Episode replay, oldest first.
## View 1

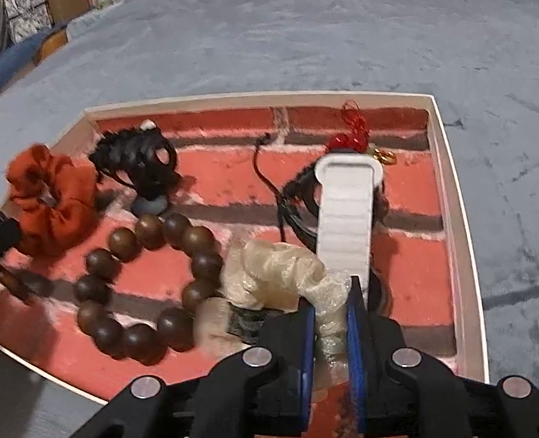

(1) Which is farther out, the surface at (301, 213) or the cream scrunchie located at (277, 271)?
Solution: the surface at (301, 213)
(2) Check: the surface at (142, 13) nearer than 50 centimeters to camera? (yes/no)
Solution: no
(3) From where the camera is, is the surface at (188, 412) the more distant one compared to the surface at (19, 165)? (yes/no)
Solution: no
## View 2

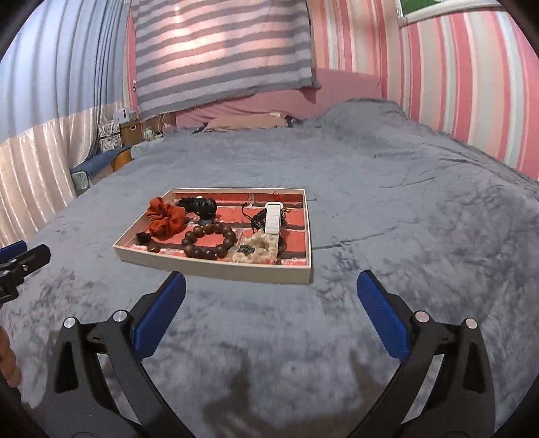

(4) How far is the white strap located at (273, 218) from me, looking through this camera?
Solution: roughly 31.7 centimeters
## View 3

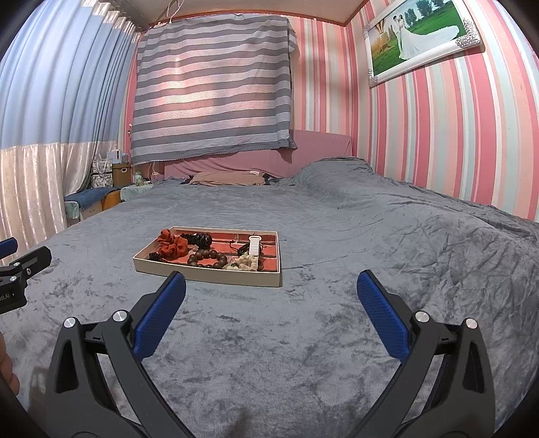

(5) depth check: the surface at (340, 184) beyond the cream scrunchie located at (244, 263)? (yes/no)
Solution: yes
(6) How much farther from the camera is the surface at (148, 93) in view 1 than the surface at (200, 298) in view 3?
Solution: 6.2 centimeters
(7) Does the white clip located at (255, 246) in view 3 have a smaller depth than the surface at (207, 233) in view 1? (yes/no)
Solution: no
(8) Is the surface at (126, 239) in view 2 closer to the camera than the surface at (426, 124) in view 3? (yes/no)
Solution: yes
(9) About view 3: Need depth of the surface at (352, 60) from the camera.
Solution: roughly 179.0 centimeters
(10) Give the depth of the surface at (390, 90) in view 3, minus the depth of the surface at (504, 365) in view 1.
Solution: 116.9 centimeters
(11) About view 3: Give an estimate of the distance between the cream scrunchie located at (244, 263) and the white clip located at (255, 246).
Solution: roughly 4.4 centimeters
